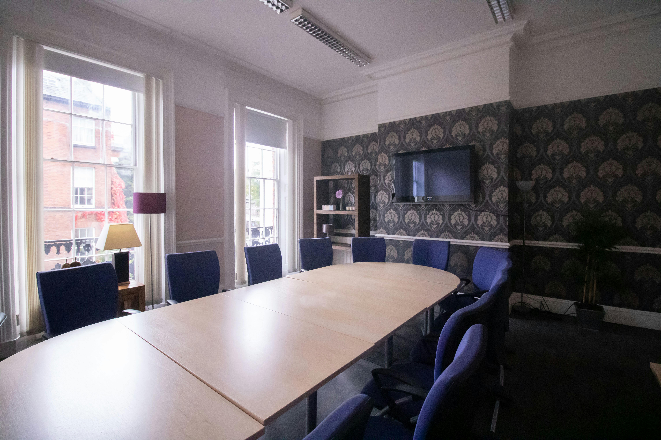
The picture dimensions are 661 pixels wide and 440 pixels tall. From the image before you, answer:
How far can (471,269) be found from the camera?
4.19m

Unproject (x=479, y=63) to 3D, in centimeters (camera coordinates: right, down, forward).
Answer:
(195, -204, 399)

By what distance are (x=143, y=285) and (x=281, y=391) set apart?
2.77 metres

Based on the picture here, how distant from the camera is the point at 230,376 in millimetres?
1184

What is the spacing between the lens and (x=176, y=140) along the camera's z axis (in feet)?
12.7

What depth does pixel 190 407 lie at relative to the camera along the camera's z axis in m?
1.00

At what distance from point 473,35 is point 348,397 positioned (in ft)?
14.1

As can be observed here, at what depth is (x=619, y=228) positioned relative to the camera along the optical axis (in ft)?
11.6

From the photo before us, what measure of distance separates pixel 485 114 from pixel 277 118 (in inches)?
129

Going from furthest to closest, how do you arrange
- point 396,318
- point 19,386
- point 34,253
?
1. point 34,253
2. point 396,318
3. point 19,386

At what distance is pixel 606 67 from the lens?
3.66 metres

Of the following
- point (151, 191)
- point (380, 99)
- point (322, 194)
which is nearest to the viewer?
point (151, 191)

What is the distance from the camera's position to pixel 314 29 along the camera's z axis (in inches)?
140

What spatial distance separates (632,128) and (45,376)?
5429 millimetres

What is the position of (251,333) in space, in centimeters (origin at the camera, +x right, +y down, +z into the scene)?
(-41, 59, 160)

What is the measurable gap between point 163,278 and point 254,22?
10.5 feet

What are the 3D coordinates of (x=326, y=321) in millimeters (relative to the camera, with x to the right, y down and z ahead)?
(-24, 588, 1771)

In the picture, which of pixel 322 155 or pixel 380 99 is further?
pixel 322 155

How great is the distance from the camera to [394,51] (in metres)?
4.23

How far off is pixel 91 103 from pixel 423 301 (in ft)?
12.7

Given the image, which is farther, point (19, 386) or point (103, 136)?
point (103, 136)

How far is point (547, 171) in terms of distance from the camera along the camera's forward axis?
4.02 m

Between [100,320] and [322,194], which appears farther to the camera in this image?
[322,194]
